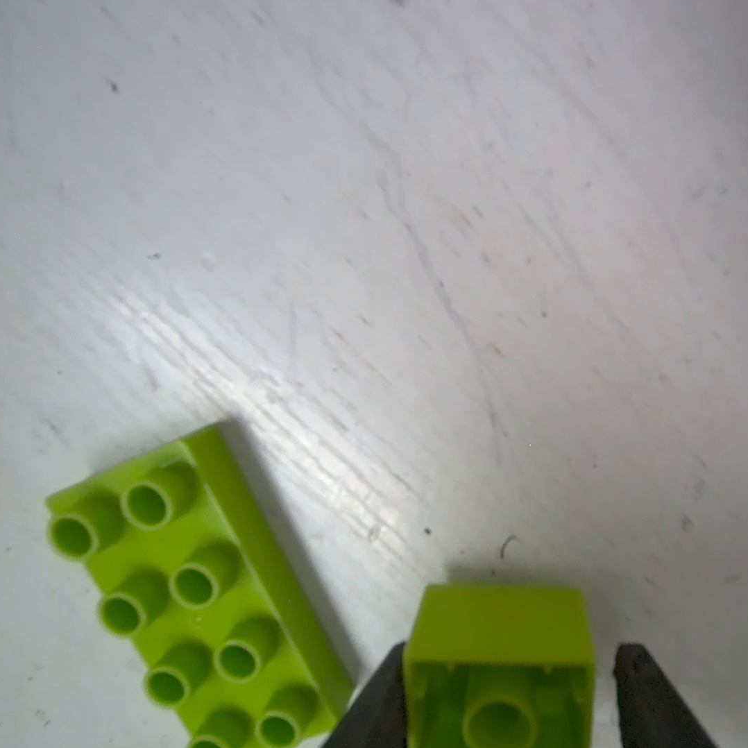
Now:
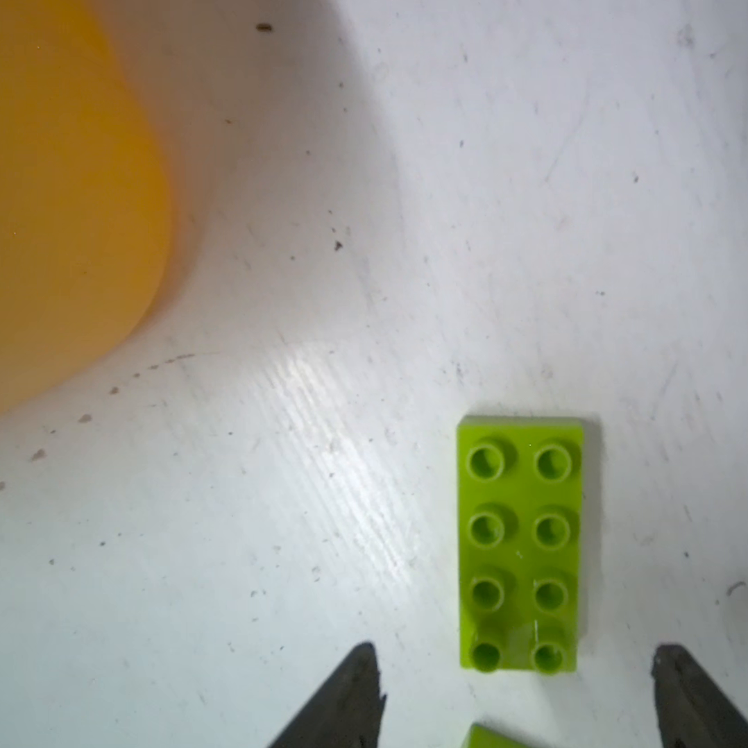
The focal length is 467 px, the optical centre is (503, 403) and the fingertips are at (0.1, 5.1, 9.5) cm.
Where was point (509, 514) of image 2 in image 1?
[152, 579]
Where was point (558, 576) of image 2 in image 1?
[231, 633]
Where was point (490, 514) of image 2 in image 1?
[118, 594]
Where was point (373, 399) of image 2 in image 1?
out of view
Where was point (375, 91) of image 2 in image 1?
out of view
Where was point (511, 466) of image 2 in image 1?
[118, 527]
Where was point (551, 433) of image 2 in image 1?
[144, 468]
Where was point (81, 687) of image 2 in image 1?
out of view
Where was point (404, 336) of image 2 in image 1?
out of view
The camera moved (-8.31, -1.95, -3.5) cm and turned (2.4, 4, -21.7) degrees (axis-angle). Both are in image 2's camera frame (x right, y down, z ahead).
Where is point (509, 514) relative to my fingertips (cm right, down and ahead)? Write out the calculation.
In image 1: (152, 579)
Lens distortion: small
With the camera's turn undone = (152, 579) rotated by (-2.4, -4, 21.7) degrees = (46, 453)
Disparity in x = 46 - 509 = -463 px
Pixels from centre = 46 - 503 = -457 px
Depth = (focal length · move right - pixels from centre · move ahead) / disparity = (467 · (-8.31) - (-457) · (-3.5)) / (-463) = (-3880.77 - 1599.5) / (-463) = -5480.27 / (-463) = 11.8 cm
Right of the camera ≈ 0.2 cm
Down from the camera ≈ 2.6 cm
Offset = (right, down, depth) - fingertips = (0.2, 2.6, 11.8) - (0.1, 5.1, 9.5) = (0.1, -2.5, 2.3) cm
If I closed now, would that point be between the fingertips? no
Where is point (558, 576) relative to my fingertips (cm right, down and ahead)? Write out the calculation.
In image 1: (231, 633)
Lens distortion: small
With the camera's turn undone = (231, 633) rotated by (-2.4, -4, 21.7) degrees = (105, 537)
Disparity in x = 105 - 558 = -453 px
Pixels from centre = 105 - 503 = -398 px
Depth = (focal length · move right - pixels from centre · move ahead) / disparity = (467 · (-8.31) - (-398) · (-3.5)) / (-453) = (-3880.77 - 1393) / (-453) = -5273.77 / (-453) = 11.6 cm
Right of the camera ≈ 1.4 cm
Down from the camera ≈ 4.0 cm
Offset = (right, down, depth) - fingertips = (1.4, 4.0, 11.6) - (0.1, 5.1, 9.5) = (1.3, -1.1, 2.1) cm
If I closed now, would that point be between the fingertips? no
